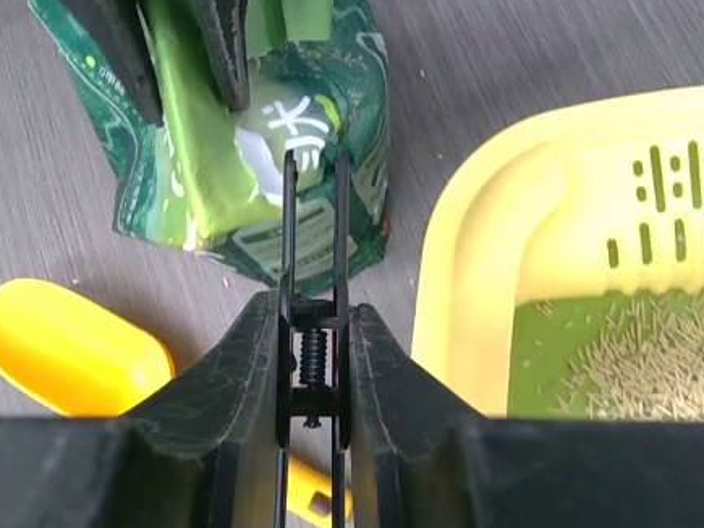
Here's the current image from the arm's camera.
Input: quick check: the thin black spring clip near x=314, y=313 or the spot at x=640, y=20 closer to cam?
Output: the thin black spring clip near x=314, y=313
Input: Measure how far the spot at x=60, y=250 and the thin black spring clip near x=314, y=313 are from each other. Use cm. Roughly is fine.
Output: 32 centimetres
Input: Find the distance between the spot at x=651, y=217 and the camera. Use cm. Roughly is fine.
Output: 24 centimetres
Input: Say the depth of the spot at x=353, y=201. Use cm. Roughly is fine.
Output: 29 centimetres
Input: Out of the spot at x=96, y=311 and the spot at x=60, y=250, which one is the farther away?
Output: the spot at x=60, y=250
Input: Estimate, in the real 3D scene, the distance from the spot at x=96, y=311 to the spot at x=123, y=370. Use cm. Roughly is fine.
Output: 4 centimetres
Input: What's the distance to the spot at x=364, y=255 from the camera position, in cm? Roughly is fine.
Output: 34 centimetres
